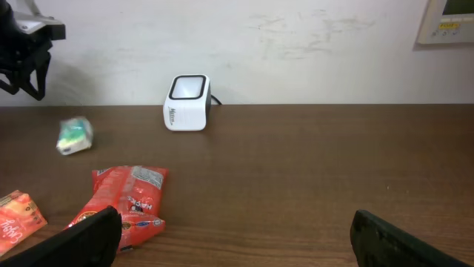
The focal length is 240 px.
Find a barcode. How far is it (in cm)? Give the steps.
Position in the image: (142, 173)
Edges: (132, 168), (161, 182)
Span in the image = sqrt((161 - 132)^2 + (182 - 168)^2) = 32 px
Physical span ≈ 4.5 cm
Distance = focal length * physical span / span in the image = 240 * 4.5 / 32 = 33.8 cm
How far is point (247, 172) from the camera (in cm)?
38.4
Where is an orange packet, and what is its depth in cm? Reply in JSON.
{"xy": [22, 219], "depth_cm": 28.4}
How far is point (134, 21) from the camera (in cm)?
55.9
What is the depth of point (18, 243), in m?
0.285
